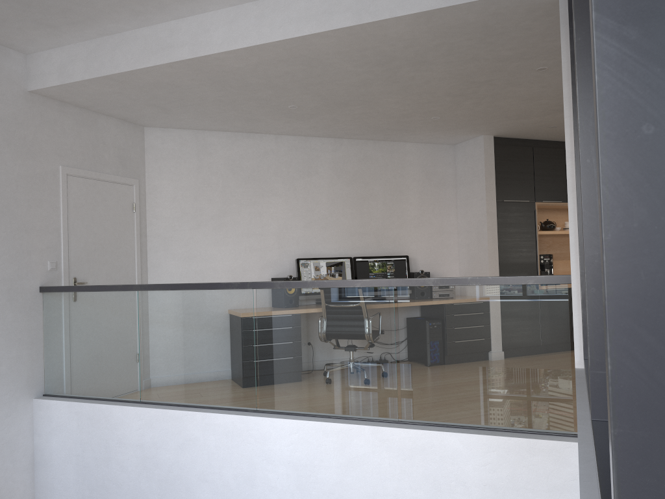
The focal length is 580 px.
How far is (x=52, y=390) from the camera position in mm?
4703

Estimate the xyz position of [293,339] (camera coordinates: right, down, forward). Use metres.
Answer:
(-0.26, 0.61, 3.87)

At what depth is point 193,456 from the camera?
13.3ft

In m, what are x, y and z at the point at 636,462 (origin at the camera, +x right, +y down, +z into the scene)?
(0.40, 0.28, 0.76)

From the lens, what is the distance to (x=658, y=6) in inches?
29.7

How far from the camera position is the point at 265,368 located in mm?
3950

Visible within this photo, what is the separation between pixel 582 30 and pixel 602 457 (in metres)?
1.35

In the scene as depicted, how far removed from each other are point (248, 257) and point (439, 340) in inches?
131

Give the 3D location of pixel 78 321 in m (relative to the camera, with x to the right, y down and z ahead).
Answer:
(-2.03, 0.58, 4.60)

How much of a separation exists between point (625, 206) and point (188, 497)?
4.00 meters

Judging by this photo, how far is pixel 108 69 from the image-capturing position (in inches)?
173

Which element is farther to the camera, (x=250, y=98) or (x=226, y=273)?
(x=226, y=273)

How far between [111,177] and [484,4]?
377cm

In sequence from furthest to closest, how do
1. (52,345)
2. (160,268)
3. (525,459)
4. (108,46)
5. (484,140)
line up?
(484,140) > (160,268) > (52,345) > (108,46) > (525,459)

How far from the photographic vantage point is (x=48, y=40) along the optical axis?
4.45 metres

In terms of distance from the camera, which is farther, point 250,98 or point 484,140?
point 484,140

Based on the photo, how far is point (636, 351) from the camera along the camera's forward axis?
2.49ft

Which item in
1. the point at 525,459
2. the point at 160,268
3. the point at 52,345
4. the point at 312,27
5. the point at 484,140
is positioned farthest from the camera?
the point at 484,140

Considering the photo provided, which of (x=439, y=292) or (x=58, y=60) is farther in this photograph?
(x=58, y=60)

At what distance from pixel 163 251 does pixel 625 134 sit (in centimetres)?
569

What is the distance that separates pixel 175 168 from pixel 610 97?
5749 millimetres

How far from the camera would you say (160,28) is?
4.21 meters

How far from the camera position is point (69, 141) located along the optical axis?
510 centimetres
